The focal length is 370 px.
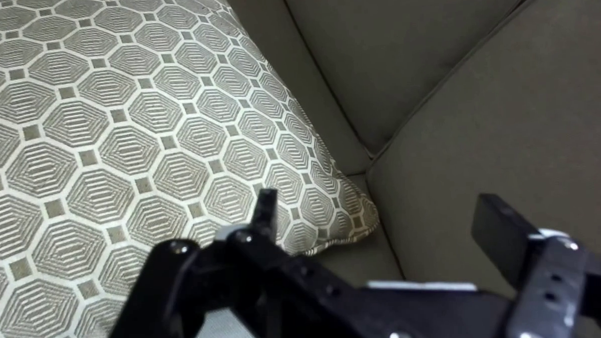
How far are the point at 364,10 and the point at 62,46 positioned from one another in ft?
1.251

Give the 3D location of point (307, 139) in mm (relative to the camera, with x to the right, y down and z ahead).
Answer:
(8, -34, 428)

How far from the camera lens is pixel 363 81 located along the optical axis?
546 millimetres

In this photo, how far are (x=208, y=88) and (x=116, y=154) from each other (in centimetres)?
11.3

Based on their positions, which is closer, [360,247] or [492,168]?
[492,168]

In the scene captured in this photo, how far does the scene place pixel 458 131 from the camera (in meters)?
0.386

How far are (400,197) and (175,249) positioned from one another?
380 millimetres

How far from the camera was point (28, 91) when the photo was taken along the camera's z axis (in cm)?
31.7

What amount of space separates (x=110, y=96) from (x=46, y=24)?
0.100 metres

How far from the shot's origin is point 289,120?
0.423 m

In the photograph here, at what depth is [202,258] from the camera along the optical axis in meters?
0.111

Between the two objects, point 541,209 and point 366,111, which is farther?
point 366,111

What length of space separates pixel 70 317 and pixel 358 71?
1.506ft

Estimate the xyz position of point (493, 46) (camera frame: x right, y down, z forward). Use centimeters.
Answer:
(19.3, -12.3, 36.9)

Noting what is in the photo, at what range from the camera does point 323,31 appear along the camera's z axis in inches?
24.31

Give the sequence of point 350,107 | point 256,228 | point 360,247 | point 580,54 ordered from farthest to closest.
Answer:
1. point 350,107
2. point 360,247
3. point 580,54
4. point 256,228

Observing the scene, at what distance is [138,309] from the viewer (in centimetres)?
8.4

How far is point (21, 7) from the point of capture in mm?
365

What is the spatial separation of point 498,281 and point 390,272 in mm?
139

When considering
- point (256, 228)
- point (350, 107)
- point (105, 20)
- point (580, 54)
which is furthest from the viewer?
point (350, 107)

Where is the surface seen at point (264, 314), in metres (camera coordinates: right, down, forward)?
(-0.010, 0.040, 0.101)

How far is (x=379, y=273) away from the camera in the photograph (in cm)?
45.3

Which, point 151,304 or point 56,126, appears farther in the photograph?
point 56,126
